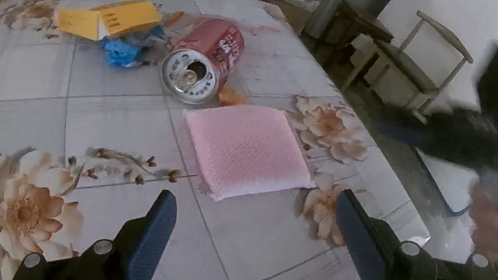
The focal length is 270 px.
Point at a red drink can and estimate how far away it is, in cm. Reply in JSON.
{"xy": [196, 69], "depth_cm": 23.8}
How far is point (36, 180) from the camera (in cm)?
14.5
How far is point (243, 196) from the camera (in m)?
0.217
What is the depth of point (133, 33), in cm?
25.8
